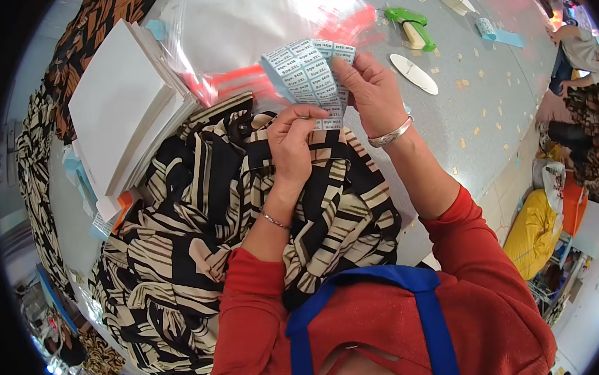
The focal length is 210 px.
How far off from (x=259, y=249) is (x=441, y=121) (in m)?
0.429

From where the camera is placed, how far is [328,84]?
220 mm

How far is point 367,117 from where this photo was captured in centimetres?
21.9

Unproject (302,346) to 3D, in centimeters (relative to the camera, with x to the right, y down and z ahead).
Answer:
(-0.1, 17.8, 18.5)

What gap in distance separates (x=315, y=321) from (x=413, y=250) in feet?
1.025

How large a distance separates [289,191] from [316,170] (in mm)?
56

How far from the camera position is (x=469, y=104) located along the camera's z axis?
34.1cm

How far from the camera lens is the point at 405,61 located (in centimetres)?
32.9

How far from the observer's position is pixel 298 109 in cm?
25.0

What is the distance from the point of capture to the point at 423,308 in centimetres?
16.4

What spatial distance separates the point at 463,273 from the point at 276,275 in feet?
0.840

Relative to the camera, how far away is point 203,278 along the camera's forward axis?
288 millimetres

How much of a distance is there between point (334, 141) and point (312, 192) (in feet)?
0.268

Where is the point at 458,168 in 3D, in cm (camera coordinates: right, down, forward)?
(35.8, -4.5, 37.3)

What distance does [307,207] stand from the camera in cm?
30.1

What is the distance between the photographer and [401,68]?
1.097ft

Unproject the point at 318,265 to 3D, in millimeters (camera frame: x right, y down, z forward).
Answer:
(26, 112, 287)

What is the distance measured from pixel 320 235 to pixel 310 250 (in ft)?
0.085
